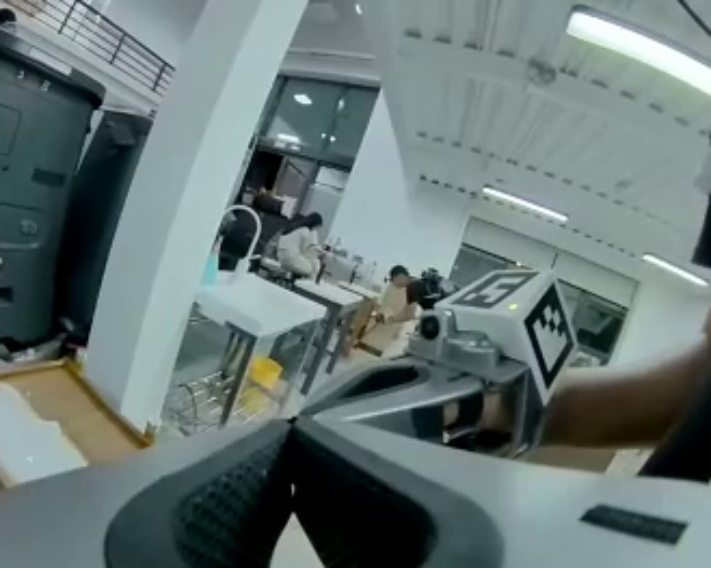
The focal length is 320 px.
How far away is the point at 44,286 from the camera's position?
75.2cm

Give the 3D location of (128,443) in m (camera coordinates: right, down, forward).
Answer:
(-0.365, 0.278, 0.430)

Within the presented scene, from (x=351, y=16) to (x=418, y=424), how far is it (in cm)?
631.9

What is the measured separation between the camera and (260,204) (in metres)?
3.083

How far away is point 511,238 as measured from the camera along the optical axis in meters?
5.947

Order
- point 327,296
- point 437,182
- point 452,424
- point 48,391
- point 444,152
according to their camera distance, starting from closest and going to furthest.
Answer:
point 452,424 → point 48,391 → point 327,296 → point 444,152 → point 437,182

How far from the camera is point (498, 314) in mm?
202

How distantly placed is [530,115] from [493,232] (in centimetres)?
337.4

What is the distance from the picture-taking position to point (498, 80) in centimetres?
224.5

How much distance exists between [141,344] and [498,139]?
3.984 meters

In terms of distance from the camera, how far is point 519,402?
0.618 ft

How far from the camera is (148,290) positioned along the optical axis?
811mm

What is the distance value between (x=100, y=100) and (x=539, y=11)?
7.968 feet

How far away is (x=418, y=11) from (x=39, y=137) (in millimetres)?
2492

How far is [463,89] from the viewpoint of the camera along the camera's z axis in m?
2.784

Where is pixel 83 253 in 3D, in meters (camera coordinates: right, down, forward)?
(-1.077, -0.112, 1.010)

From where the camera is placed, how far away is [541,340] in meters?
0.197

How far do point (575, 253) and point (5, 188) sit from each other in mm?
7244

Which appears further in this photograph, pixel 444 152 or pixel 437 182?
pixel 437 182

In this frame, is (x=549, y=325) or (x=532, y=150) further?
(x=532, y=150)

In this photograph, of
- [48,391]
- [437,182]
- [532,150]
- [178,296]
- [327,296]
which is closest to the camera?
[48,391]

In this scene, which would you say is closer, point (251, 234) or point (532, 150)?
point (251, 234)

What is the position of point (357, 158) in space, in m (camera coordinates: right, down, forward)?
(0.091, -2.422, 6.061)
